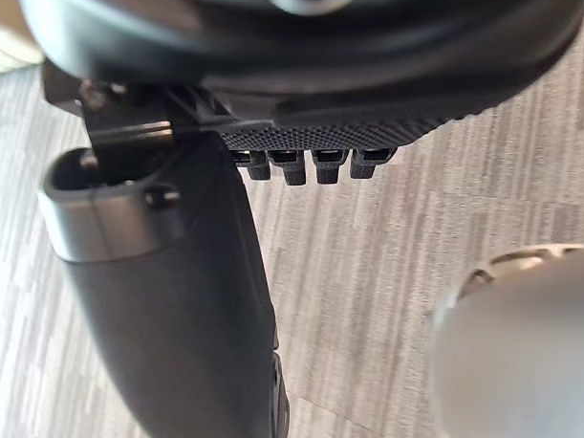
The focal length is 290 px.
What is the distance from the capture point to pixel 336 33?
0.038 meters

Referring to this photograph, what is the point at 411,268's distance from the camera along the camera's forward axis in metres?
0.554

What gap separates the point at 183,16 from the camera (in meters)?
0.036

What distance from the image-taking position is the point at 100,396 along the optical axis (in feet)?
2.973

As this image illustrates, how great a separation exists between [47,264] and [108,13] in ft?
4.839

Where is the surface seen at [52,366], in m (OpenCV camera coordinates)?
(-0.874, 0.538, 1.043)

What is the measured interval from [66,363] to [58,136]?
0.920 m

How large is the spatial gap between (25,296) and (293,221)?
1.265 meters

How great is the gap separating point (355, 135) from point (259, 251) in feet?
0.127

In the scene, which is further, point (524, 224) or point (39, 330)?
point (39, 330)

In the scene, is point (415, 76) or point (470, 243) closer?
point (415, 76)

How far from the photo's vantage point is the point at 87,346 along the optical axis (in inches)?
37.98

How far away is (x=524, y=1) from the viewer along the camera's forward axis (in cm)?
3.6

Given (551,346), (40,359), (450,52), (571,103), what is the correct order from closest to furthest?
(450,52)
(551,346)
(571,103)
(40,359)

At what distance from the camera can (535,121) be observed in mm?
495

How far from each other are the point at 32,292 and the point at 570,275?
5.253 feet

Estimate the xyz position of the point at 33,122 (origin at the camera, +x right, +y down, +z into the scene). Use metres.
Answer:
(-1.238, -0.461, 1.383)

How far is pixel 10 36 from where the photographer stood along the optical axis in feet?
3.446

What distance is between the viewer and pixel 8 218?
1369 millimetres

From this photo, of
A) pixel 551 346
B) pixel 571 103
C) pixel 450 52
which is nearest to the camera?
pixel 450 52

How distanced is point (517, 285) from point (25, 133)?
77.14 inches

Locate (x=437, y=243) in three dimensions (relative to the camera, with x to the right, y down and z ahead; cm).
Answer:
(27.5, 4.7, 54.0)

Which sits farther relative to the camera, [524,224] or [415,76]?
[524,224]
